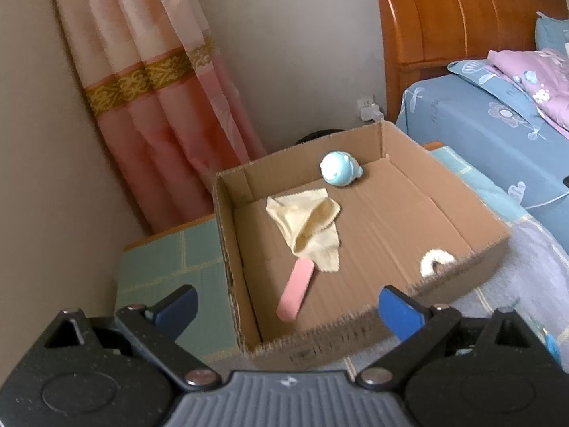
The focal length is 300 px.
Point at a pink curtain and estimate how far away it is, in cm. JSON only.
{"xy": [163, 109], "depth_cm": 55.6}
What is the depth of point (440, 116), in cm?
82.9
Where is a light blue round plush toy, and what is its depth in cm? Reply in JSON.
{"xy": [340, 169], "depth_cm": 37.7}
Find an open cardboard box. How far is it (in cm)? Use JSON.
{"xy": [489, 247], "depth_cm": 21.4}
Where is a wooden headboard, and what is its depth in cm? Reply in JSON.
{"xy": [461, 11], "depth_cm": 83.3}
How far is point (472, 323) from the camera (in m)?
0.081
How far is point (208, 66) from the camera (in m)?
0.589
